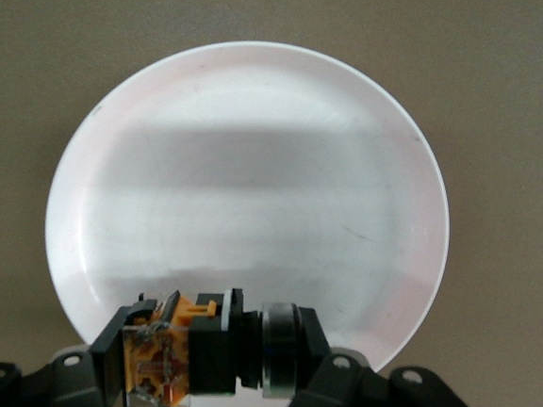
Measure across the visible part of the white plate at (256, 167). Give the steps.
Actual size ≈ 17.4 cm
Opposite edges: (54, 180), (447, 218)
Size in the image = √((447 - 54)² + (218 - 180)²) = 395 px
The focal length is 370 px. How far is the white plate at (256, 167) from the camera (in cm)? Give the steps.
Depth = focal length × actual size / size in the image = 370 × 17.4 / 395 = 16.3 cm
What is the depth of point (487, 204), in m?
0.184
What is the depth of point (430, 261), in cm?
17.3
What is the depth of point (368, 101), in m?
0.156
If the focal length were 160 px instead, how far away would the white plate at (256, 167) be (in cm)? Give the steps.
Depth = focal length × actual size / size in the image = 160 × 17.4 / 395 = 7.0 cm
